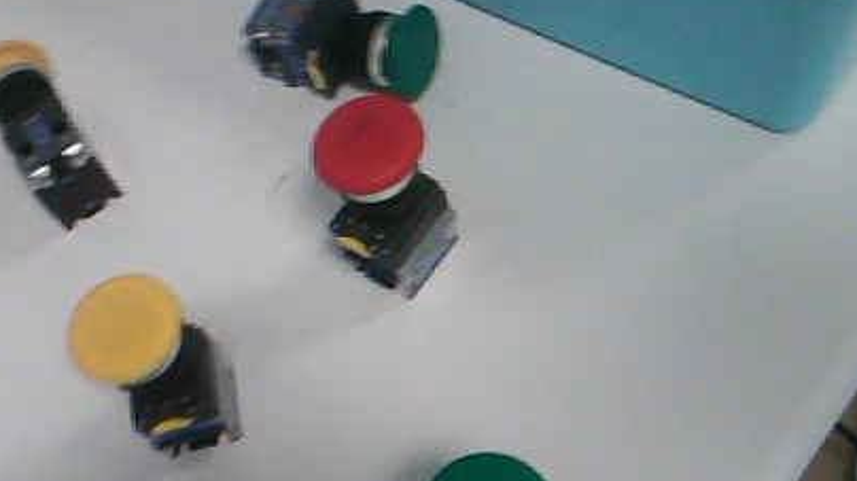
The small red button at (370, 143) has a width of 3.8cm.
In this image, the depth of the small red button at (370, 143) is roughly 34.1cm.
